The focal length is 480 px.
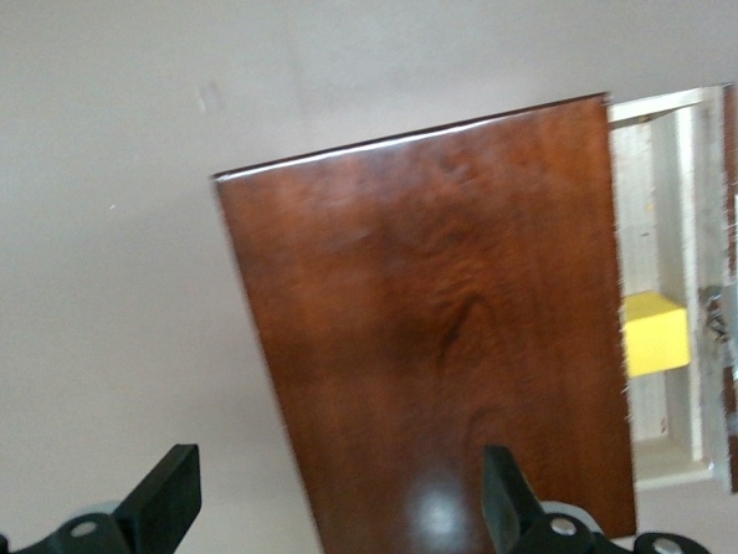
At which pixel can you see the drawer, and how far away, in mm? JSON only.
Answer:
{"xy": [669, 221], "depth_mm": 376}

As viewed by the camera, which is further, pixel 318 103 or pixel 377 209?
pixel 318 103

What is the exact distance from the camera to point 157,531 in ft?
0.403

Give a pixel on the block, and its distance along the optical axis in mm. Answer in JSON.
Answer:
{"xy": [656, 336], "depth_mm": 377}

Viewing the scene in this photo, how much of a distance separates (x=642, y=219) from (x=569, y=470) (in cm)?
21.2

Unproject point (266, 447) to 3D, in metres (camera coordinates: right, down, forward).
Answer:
(-0.132, 0.220, 0.620)

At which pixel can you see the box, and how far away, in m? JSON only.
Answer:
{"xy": [445, 333], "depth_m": 0.338}

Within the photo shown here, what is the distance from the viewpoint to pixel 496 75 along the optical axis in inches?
18.93

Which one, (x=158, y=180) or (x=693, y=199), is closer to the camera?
(x=693, y=199)

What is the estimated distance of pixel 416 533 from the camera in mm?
389

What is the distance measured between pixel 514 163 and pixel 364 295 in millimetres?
131

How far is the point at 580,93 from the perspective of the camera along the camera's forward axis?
0.481 m

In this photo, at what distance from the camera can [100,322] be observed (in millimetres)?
579

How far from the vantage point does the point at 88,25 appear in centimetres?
48.6

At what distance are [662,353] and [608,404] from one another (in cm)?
7.6

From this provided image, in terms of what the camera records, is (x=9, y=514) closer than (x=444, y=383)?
No

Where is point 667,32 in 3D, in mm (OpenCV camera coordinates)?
(292, -239, 463)

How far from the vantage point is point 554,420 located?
0.353m

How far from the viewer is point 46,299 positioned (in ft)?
1.881

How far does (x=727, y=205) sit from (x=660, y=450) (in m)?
0.234
